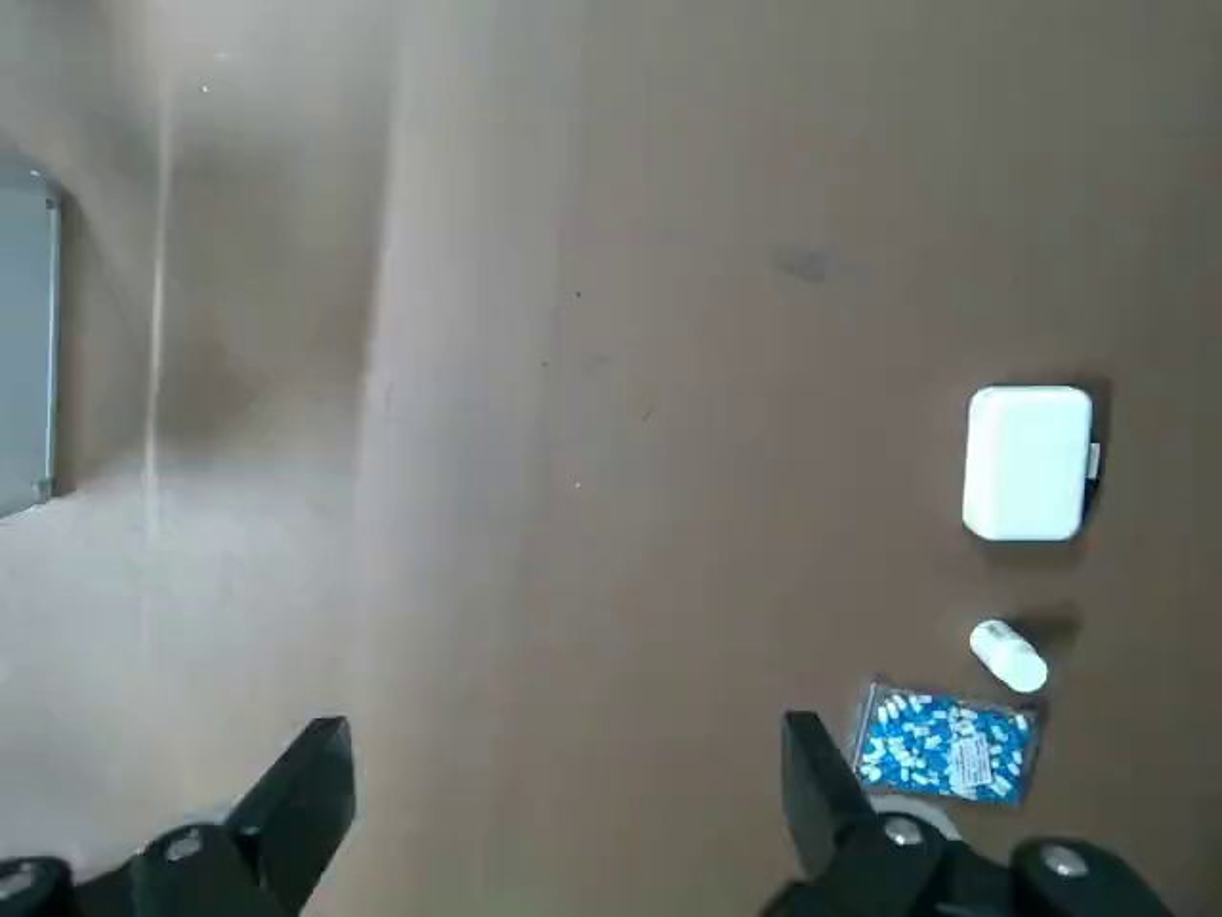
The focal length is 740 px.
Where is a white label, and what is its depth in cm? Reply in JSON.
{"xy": [969, 763], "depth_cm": 57.7}
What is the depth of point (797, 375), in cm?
53.8
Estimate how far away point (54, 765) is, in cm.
62.8
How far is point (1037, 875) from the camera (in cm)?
8.8
